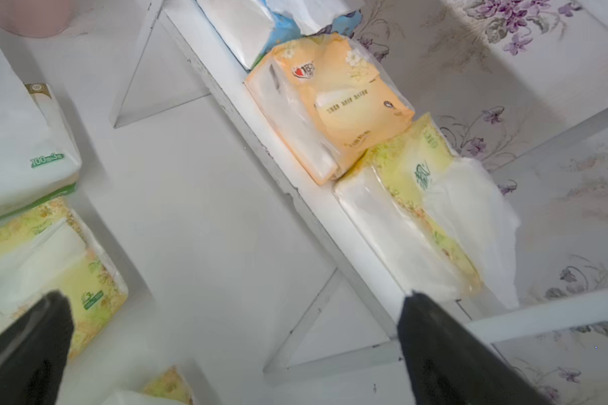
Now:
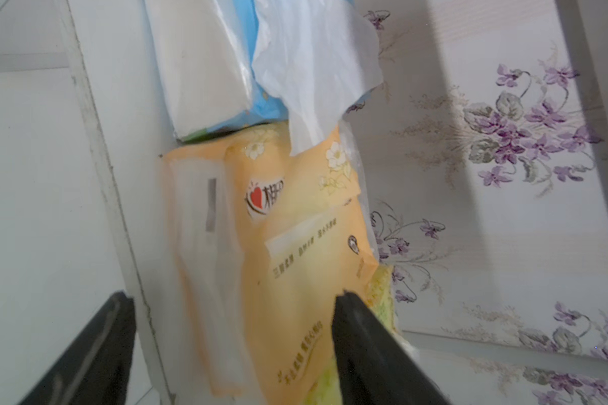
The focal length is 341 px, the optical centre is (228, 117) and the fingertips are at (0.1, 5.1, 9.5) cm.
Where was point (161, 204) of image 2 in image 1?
[252, 102]
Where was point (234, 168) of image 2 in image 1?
[280, 59]
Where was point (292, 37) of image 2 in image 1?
out of view
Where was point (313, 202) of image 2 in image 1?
[345, 82]
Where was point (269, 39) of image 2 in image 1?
out of view
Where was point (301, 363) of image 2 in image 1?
[359, 141]
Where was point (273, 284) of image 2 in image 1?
[329, 115]
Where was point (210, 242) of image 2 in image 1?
[281, 95]
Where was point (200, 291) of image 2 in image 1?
[286, 127]
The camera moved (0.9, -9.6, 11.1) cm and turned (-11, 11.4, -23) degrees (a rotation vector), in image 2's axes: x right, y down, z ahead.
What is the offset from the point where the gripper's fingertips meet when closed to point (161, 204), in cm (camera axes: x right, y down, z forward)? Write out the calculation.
In image 1: (252, 102)
Lens distortion: small
Corrected for the turn = (252, 102) rotated by (11, -11.4, 23) degrees = (203, 34)
Shift in y = 34 - 204 = -170 px
Pixels from centre = 34 - 117 = -83 px
Depth = (focal length * move down - pixels from centre * move ahead) / shift = (341 * (-9.6) - (-83) * 11.1) / (-170) = (-3273.6 - (-921.3)) / (-170) = -2352.3 / (-170) = 13.8 cm
Right of the camera ≈ -2.7 cm
Down from the camera ≈ 3.3 cm
From the fingertips = (right, down, depth) - fingertips = (-2.7, 3.3, 13.8) - (0.1, 5.1, 9.5) = (-2.8, -1.8, 4.3) cm
Between the fingers? no
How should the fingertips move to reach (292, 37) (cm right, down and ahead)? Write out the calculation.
In image 1: out of view, so can't triangulate
Depth by eye ≈ 14.2 cm
Right of the camera ≈ 2.7 cm
Down from the camera ≈ -3.1 cm
From the fingertips = (right, down, depth) - fingertips = (2.7, -3.1, 14.2) - (0.1, 5.1, 9.5) = (2.6, -8.2, 4.7) cm
Between the fingers? no
